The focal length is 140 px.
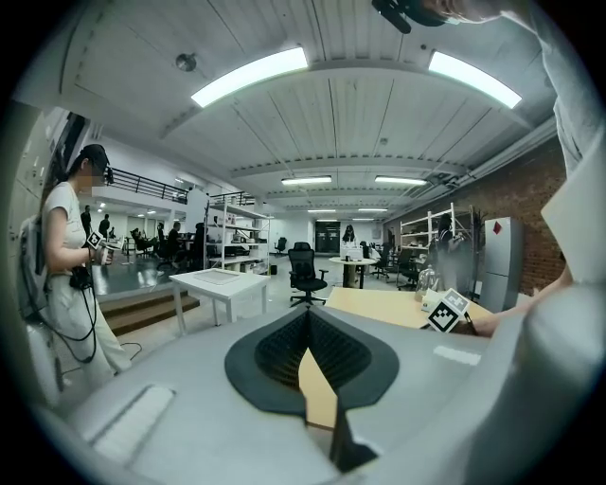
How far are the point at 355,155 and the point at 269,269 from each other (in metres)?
4.02

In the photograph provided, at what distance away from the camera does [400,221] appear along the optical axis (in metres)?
4.79

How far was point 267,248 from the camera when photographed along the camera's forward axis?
14.596 feet

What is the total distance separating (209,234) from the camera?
320.7 cm

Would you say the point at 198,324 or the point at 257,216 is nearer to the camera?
the point at 198,324

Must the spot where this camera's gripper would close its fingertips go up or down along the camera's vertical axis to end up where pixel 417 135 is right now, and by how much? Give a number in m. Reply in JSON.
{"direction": "up", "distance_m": 1.751}

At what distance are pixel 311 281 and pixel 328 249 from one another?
3.14 m

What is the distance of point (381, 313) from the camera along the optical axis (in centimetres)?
67.7

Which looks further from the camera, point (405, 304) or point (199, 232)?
point (199, 232)

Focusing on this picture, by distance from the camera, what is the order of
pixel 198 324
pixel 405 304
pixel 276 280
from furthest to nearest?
1. pixel 276 280
2. pixel 198 324
3. pixel 405 304

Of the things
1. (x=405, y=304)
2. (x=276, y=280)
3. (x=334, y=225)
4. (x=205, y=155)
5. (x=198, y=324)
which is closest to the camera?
(x=405, y=304)

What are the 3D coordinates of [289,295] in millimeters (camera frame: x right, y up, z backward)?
(-321, -1195, -2878)

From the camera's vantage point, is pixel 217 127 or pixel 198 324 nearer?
pixel 198 324

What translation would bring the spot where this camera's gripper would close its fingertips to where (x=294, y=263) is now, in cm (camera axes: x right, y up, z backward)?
(-19.7, -40.5, -243.5)

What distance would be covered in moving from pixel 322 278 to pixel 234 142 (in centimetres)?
298.5

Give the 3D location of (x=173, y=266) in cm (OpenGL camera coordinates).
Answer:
(-349.3, -75.5, -299.0)

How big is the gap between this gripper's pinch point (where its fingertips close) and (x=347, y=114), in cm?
237.7

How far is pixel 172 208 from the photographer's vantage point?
5.37 meters

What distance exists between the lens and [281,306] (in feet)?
7.73

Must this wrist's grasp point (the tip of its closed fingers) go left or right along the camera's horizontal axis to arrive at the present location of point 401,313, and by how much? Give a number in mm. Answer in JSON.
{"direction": "right", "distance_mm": 528}

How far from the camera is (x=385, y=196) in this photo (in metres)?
4.28

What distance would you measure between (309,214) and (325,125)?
3.54 meters

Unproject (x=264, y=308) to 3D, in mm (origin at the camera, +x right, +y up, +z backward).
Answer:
(-404, -710, -1335)

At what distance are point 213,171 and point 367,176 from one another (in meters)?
3.85

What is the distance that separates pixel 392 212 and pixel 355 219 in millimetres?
1432

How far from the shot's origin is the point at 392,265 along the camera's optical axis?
433.1 cm

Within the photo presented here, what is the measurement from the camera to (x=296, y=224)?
5.42 metres
